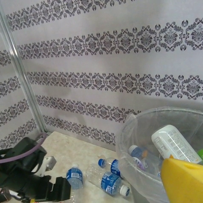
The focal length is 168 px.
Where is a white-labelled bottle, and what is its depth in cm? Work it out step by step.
Pixel: (174, 142)
Edge pixels: (163, 158), (186, 140)
Span in pixels = sqrt((186 - 163)^2 + (158 - 140)^2) = 29 px
Actual span: about 6.6 cm
Depth = focal length * actual span / span in pixels = 168 * 6.6 / 29 = 38.2 cm
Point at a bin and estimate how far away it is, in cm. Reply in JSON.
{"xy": [129, 127], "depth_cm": 45.5}
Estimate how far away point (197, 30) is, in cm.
38.0
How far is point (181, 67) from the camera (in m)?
0.437
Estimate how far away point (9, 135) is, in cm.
89.0
